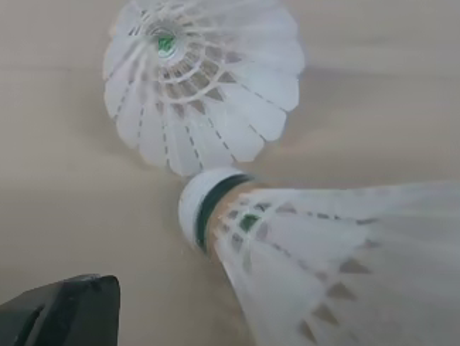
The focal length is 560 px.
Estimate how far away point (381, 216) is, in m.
0.12
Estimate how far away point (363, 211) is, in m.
0.12
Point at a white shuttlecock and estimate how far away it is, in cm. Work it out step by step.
Pixel: (203, 58)
Endpoints: (105, 89), (299, 44)
Span in pixels = √((299 - 105)² + (89 - 44)²) = 199 px
Physical span ≈ 6.6 cm
Depth = focal length × physical span / span in pixels = 560 × 6.6 / 199 = 18.6 cm
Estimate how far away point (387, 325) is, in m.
0.11
